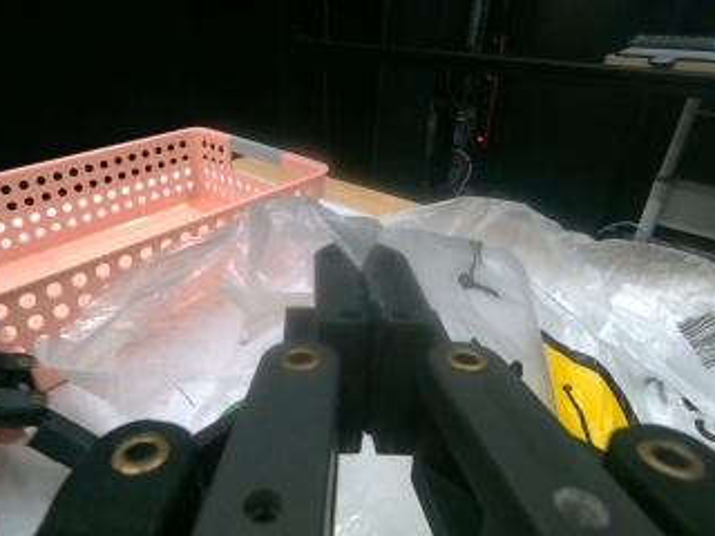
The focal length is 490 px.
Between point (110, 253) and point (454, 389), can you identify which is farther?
point (110, 253)

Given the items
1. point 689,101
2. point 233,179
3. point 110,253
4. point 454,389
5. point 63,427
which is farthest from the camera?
point 689,101

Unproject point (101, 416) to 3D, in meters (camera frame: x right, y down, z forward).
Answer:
(-0.153, 0.089, 0.278)

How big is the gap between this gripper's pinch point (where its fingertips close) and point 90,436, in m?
0.198

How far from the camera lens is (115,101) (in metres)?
1.158

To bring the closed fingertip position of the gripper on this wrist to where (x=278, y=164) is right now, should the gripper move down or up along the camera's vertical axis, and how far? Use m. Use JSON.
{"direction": "up", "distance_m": 0.103}

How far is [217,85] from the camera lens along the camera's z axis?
56.30 inches

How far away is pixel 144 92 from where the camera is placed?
4.013ft

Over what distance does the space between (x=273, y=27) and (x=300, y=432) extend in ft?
5.267

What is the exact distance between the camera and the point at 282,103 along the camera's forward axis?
1564 mm

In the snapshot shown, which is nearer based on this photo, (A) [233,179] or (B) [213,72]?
(A) [233,179]

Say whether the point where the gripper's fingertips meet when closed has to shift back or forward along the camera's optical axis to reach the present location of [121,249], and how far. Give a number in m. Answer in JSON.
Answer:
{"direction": "forward", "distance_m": 0.180}

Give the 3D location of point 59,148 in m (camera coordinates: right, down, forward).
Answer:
(-0.688, -0.276, 1.060)

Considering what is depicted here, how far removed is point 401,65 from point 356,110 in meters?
0.348

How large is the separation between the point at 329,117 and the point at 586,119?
854 millimetres

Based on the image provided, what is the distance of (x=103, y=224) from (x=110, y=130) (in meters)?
0.834

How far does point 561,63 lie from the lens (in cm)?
99.3

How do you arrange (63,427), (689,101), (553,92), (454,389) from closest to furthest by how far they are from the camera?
(454,389) < (63,427) < (689,101) < (553,92)

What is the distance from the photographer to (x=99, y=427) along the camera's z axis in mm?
272

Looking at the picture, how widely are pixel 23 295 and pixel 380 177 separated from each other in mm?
1467

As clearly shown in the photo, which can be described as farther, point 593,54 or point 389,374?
point 593,54

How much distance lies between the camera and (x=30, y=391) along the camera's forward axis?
0.226 metres

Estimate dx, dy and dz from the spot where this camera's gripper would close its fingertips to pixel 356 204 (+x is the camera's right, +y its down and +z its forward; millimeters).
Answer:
(-2, -83, 476)

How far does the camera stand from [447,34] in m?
1.790

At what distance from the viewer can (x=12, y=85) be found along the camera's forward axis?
37.25 inches

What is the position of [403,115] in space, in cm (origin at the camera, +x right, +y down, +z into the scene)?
(14.9, -51.4, 164.8)

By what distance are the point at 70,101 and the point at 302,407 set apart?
125.8cm
